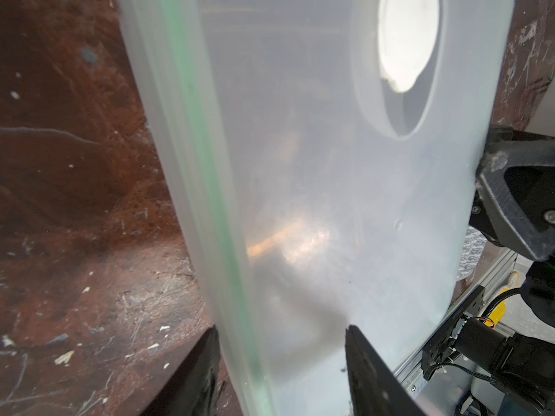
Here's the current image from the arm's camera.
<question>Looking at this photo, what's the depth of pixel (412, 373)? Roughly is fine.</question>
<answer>15in</answer>
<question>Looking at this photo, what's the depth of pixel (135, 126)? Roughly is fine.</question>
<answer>4in</answer>
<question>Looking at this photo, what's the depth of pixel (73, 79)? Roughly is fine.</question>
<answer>4in</answer>
